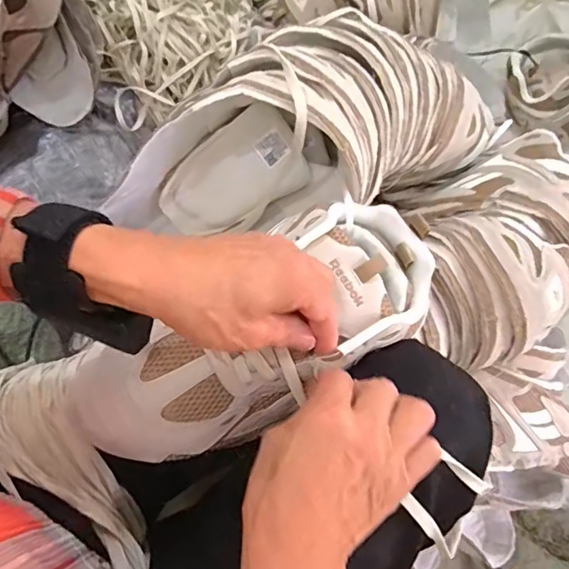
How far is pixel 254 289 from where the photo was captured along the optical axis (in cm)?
25.8

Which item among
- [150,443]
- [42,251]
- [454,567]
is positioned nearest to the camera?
[42,251]

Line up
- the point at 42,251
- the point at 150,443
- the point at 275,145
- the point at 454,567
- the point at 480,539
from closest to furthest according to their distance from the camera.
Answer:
the point at 42,251 < the point at 150,443 < the point at 275,145 < the point at 480,539 < the point at 454,567

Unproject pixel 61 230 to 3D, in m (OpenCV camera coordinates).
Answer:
(-0.104, -0.025, 0.243)

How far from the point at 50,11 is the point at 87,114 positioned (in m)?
0.133

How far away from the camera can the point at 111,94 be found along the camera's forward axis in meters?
0.787

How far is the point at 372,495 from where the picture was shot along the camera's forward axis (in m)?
0.263

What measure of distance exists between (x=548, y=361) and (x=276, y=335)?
1.369ft

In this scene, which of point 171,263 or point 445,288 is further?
point 445,288

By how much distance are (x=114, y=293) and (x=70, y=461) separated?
0.592ft

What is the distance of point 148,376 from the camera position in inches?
12.83

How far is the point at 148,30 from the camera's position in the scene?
0.765 m

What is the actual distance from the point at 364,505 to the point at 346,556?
26 millimetres

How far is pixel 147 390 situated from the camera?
0.324 metres

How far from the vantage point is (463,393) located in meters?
0.333

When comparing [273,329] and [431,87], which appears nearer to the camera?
[273,329]

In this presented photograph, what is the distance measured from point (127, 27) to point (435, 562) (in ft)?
2.769

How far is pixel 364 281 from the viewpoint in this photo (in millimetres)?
343

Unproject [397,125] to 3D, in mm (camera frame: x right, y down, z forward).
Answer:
(104, -146, 482)

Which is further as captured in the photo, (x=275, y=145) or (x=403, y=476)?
(x=275, y=145)

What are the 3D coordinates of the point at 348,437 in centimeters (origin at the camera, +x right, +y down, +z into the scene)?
(3.1, 7.5, 25.6)

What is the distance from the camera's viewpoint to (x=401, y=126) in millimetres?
490

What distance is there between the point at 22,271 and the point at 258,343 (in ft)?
0.397
